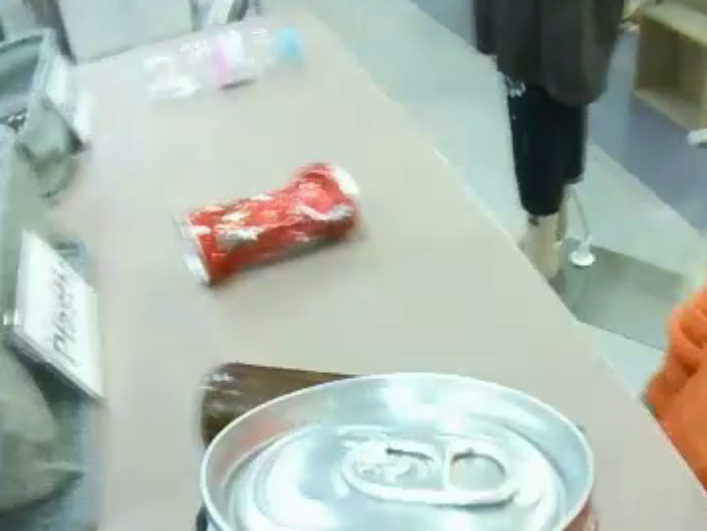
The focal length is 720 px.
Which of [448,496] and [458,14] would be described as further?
[458,14]

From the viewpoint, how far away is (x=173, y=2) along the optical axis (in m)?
3.036

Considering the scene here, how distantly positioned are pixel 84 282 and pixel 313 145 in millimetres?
239

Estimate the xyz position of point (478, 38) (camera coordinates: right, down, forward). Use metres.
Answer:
(0.247, -0.466, 1.398)

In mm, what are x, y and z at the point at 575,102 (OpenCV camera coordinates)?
(435, -332, 1356)

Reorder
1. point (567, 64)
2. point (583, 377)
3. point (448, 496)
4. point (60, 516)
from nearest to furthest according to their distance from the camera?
1. point (448, 496)
2. point (60, 516)
3. point (583, 377)
4. point (567, 64)

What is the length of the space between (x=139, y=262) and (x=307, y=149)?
18.5cm

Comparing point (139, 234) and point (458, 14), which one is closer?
point (139, 234)

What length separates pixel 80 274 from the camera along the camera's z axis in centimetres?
51.1

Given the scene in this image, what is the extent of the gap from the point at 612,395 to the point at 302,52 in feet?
1.837

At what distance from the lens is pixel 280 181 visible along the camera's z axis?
1.948ft

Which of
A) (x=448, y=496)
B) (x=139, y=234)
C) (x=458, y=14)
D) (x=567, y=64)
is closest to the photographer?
(x=448, y=496)

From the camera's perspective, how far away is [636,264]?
1767mm

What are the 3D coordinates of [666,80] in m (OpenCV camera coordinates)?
(1.035, -0.644, 2.201)

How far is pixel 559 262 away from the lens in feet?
5.887

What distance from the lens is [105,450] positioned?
0.398 metres

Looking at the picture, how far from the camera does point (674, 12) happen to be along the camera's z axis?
2.148 meters

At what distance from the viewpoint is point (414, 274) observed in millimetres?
486

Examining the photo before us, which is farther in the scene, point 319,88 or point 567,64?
point 567,64

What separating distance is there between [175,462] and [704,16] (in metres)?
2.307

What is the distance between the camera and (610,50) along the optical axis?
1.295m

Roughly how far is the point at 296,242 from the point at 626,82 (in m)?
2.333

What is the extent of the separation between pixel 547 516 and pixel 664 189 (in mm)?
2101
